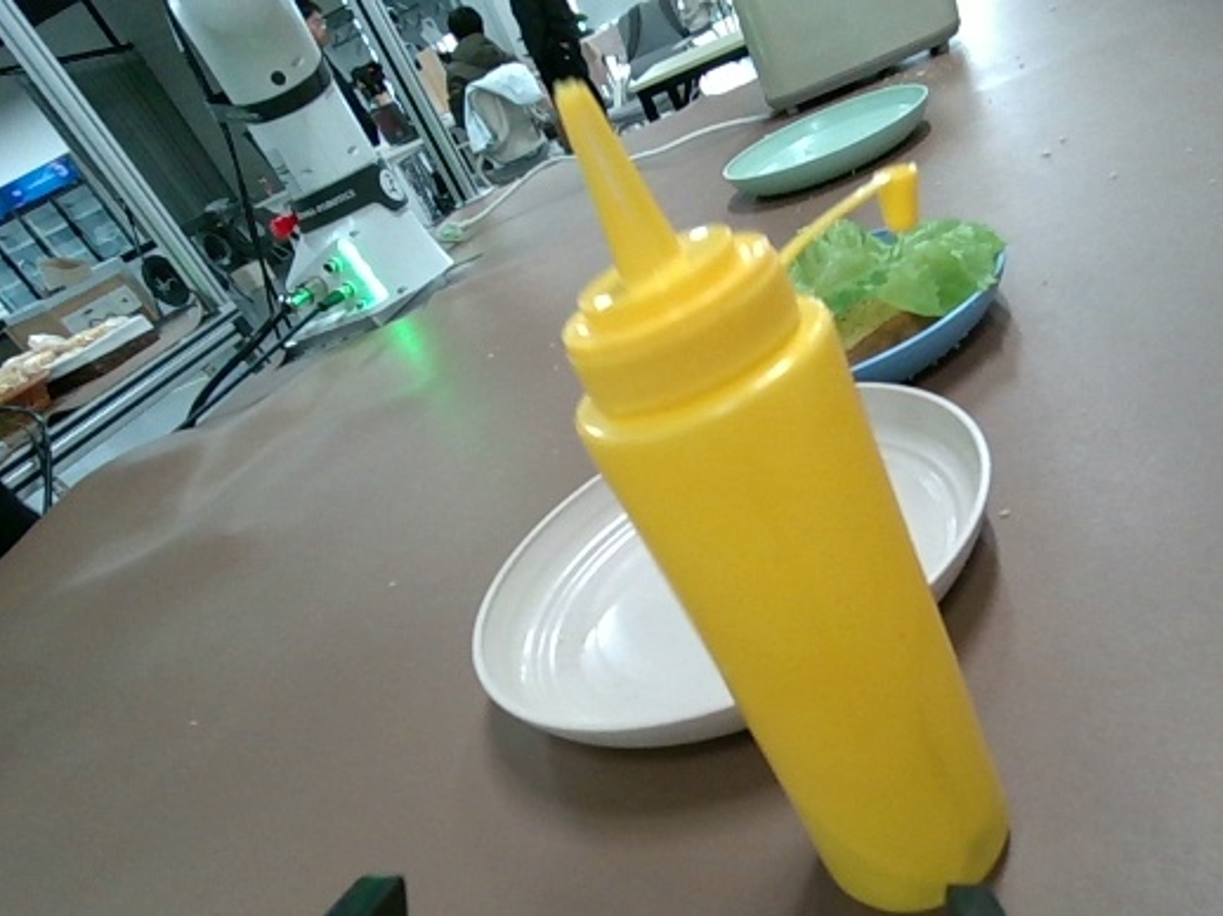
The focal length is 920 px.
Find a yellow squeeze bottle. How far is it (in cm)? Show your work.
Pixel: (777, 593)
Edges: (650, 552), (870, 426)
Size in the image = sqrt((870 - 650)**2 + (552 - 426)**2) = 254 px
True size ~ 4.4 cm
Depth = focal length * true size / size in the image = 920 * 4.4 / 254 = 15.9 cm
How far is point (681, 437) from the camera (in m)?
0.14
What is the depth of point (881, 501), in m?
0.16
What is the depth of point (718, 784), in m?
0.27
